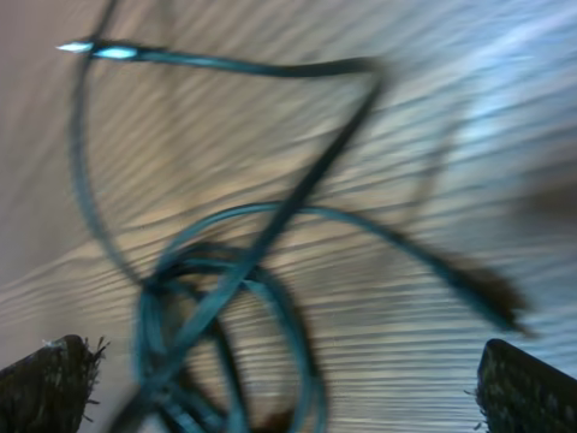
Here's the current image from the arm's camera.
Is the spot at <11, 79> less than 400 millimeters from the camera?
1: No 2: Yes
2: Yes
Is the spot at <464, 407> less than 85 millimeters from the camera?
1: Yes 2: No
2: No
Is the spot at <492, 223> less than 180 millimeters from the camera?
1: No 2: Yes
2: Yes
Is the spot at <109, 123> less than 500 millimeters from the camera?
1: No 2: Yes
2: Yes
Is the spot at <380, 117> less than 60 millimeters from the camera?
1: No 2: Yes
1: No
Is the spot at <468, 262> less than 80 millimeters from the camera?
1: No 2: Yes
1: No
